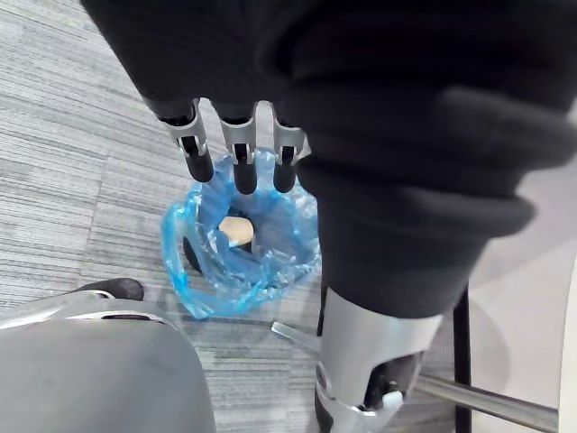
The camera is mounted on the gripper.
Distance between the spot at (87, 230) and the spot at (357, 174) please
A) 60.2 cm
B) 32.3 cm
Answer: A
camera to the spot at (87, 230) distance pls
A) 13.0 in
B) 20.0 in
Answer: B
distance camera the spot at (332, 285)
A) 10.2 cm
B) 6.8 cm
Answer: B
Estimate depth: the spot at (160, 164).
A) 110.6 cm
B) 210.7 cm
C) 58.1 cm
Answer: C
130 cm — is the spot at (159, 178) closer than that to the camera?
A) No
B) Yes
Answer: B
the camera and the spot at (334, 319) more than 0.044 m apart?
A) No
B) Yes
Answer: B
